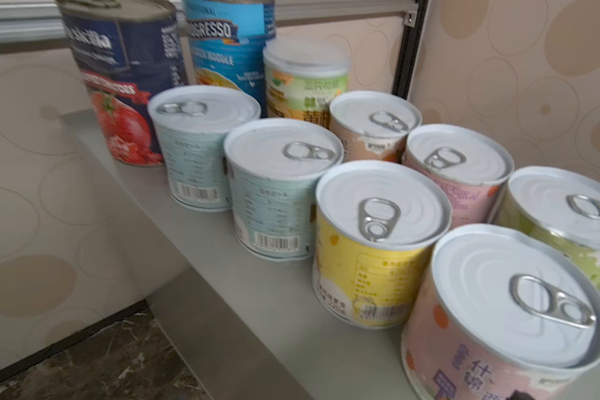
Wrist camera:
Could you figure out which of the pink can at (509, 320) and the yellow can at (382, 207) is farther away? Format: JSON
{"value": "yellow can"}
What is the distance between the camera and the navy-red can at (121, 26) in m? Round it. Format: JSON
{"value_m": 0.22}
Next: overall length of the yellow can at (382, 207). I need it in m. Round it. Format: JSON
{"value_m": 0.09}
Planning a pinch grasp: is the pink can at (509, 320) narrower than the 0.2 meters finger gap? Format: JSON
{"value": true}
